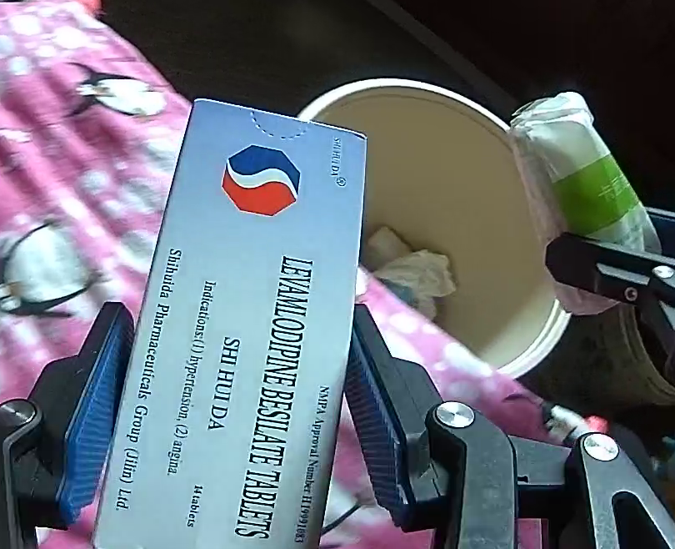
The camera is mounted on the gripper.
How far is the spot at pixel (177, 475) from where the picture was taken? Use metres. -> 0.089 metres
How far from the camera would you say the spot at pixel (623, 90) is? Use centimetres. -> 85.6 centimetres
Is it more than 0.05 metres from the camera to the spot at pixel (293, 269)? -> yes
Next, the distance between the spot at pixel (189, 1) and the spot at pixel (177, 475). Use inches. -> 45.7 inches
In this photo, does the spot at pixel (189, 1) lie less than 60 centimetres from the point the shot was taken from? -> no
